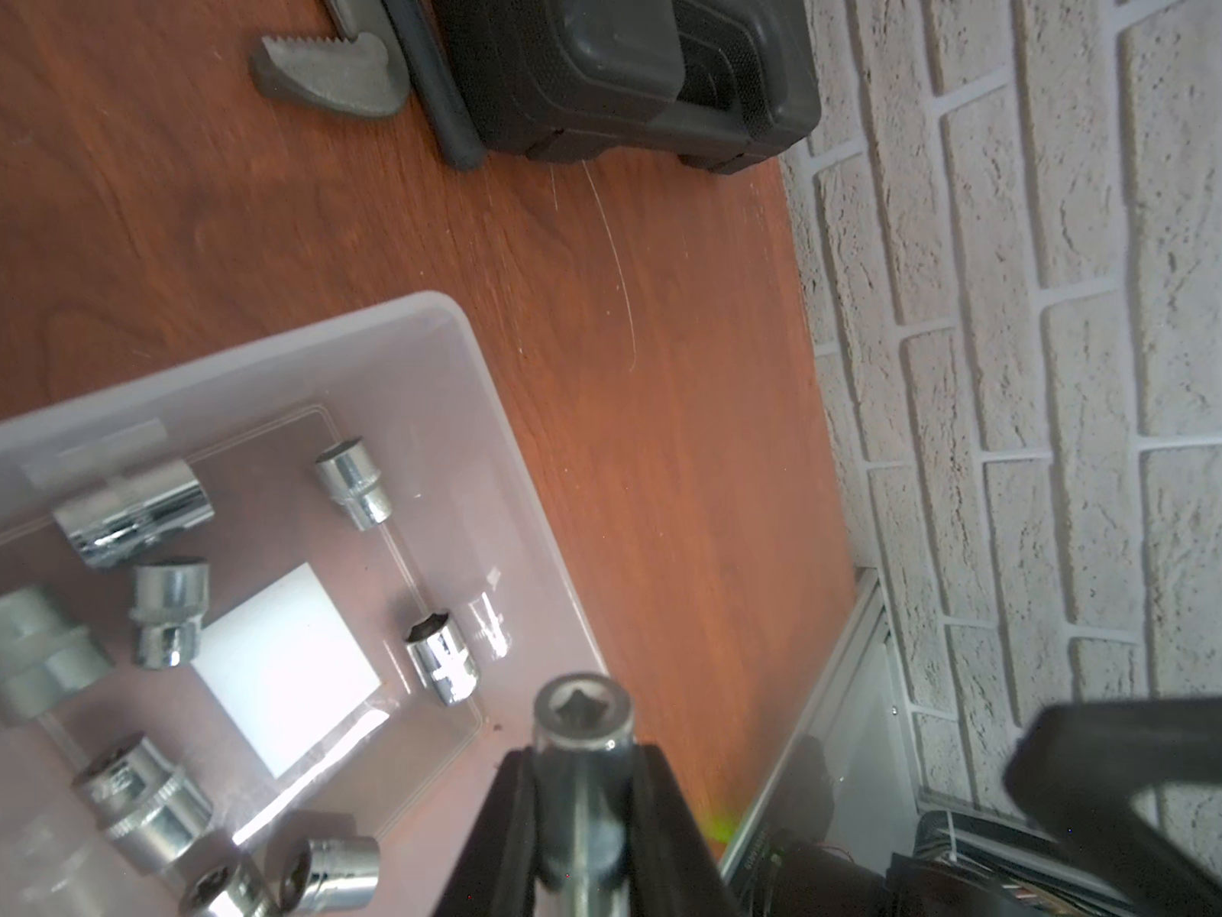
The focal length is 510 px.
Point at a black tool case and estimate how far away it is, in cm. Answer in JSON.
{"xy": [731, 71], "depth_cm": 26.5}
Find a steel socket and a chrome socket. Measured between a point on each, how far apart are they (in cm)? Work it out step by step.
Steel socket: pixel (39, 657), depth: about 10.8 cm
Chrome socket: pixel (156, 813), depth: about 12.2 cm
Gap in the image plane: about 4.2 cm
Depth gap = 12.2 - 10.8 = 1.4 cm
Distance = sqrt(gap in the image plane^2 + depth gap^2) = sqrt(4.2^2 + 1.4^2) = 4.4 cm
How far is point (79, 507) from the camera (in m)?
0.11
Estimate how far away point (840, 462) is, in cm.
52.9
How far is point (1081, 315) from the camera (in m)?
0.38
